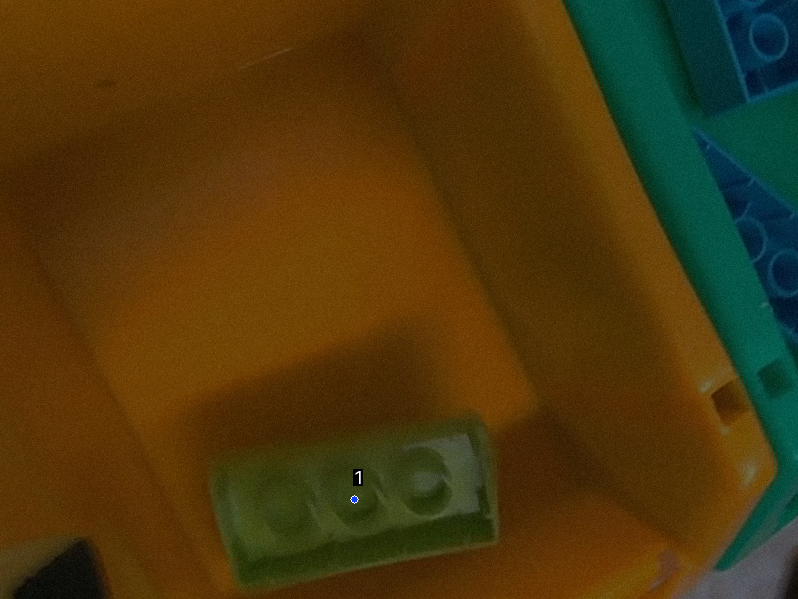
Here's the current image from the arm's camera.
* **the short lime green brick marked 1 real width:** 28 mm
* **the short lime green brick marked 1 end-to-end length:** 59 mm
